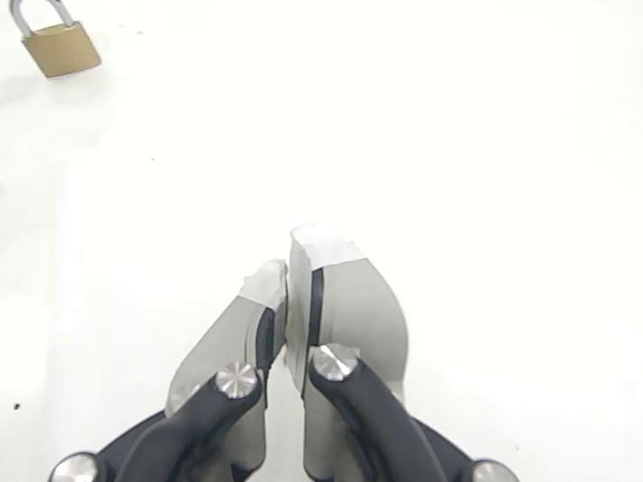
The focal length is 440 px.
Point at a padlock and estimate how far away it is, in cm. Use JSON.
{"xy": [64, 50], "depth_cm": 30.7}
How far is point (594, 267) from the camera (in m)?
0.188
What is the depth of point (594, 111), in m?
0.235
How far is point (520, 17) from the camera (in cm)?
28.6
